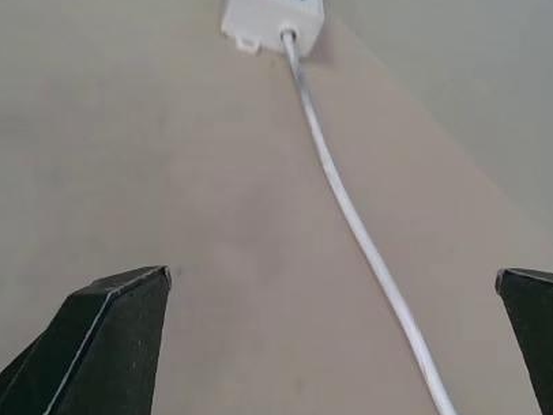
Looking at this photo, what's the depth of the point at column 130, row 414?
Depth: 80 mm.
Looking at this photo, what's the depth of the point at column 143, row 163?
Depth: 270 mm.
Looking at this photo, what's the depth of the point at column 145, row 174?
Depth: 267 mm.
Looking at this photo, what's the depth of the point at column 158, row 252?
Depth: 246 mm.
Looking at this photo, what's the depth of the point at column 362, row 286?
Depth: 277 mm.
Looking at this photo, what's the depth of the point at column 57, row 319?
Depth: 74 mm.
